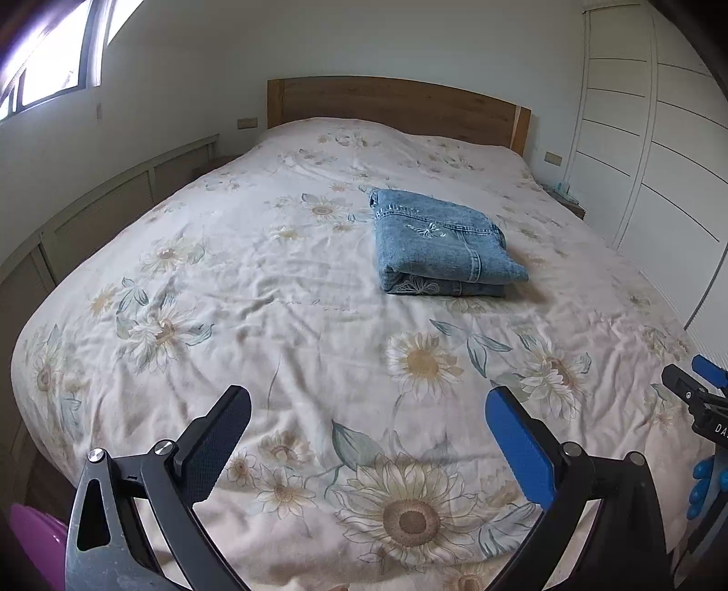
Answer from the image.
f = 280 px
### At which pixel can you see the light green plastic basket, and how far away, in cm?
I can't spot any light green plastic basket.

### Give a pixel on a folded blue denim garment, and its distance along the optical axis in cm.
x=439, y=242, 43.1 cm

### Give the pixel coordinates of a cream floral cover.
x=272, y=296

